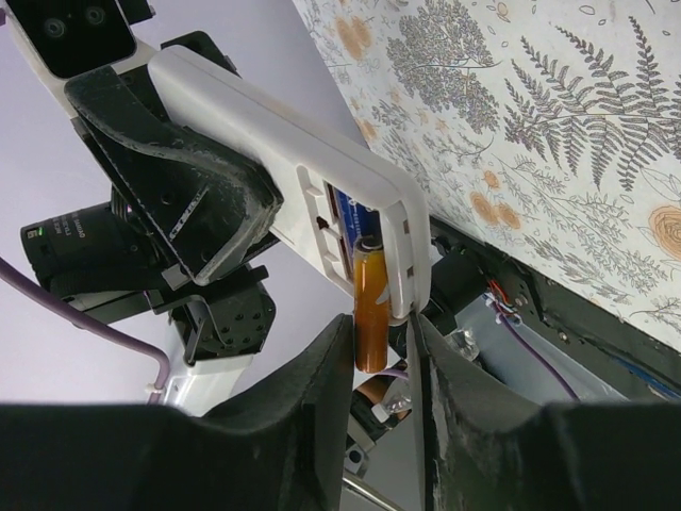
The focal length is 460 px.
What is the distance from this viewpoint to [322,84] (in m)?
0.699

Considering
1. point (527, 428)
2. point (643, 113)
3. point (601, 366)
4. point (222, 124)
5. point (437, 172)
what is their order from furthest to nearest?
point (437, 172)
point (601, 366)
point (643, 113)
point (222, 124)
point (527, 428)

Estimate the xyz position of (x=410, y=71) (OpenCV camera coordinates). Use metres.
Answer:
(0.061, -0.159, 0.396)

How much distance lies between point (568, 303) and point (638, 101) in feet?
0.785

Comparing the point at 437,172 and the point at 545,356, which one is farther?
the point at 545,356

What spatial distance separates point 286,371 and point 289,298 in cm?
73.3

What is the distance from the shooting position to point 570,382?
52.1 cm

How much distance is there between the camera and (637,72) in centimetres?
19.7

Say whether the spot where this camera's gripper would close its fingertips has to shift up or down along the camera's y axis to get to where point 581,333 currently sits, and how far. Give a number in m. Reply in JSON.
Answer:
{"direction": "down", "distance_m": 0.054}

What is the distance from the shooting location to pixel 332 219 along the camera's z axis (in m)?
0.132

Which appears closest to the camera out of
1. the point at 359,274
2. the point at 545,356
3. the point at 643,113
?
the point at 359,274

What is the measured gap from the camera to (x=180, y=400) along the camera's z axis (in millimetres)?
378

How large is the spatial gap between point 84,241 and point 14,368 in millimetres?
570

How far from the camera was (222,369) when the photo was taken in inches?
14.57

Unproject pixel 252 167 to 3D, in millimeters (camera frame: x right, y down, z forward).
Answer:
(-26, -27, 143)

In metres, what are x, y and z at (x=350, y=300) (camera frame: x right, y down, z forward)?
(0.021, 0.085, 0.870)

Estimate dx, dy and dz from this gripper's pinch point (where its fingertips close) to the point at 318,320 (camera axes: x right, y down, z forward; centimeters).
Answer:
(-5.2, 10.1, 71.2)

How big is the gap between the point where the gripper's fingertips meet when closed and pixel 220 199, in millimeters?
70

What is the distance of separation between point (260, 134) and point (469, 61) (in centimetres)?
22.9

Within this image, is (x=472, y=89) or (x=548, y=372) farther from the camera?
(x=548, y=372)

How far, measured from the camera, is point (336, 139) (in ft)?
0.401

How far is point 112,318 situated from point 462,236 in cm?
37.5

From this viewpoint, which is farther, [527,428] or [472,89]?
[472,89]

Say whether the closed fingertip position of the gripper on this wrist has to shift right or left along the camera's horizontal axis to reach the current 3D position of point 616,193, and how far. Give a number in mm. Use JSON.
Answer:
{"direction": "right", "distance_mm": 151}

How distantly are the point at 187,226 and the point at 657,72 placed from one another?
0.212 meters

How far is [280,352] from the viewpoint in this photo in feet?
2.813

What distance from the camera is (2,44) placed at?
559 mm
